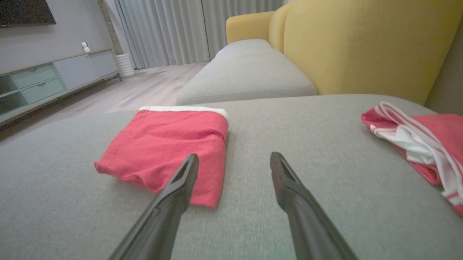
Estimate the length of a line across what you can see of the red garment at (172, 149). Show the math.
True span ≈ 15.4 cm
Edges: (115, 137), (224, 160)
Apparent span = sqrt((224 - 115)^2 + (160 - 137)^2) = 111 px
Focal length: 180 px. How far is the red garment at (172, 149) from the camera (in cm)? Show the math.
Depth = focal length * true span / apparent span = 180 * 15.4 / 111 = 25.0 cm
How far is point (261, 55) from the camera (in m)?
1.12
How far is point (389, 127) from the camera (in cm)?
25.1
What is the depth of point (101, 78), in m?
2.52
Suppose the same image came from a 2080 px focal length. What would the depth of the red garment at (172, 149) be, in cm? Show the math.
Depth = focal length * true span / apparent span = 2080 * 15.4 / 111 = 288.6 cm
